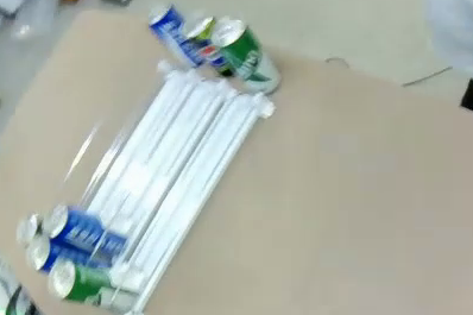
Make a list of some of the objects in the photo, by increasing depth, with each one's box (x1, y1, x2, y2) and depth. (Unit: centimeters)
green soda can: [49, 259, 114, 305], 51.5 cm
green soda can: [212, 18, 280, 94], 53.5 cm
blue soda can: [26, 237, 111, 273], 55.6 cm
blue soda can: [43, 204, 127, 263], 56.4 cm
blue soda can: [150, 5, 204, 68], 63.9 cm

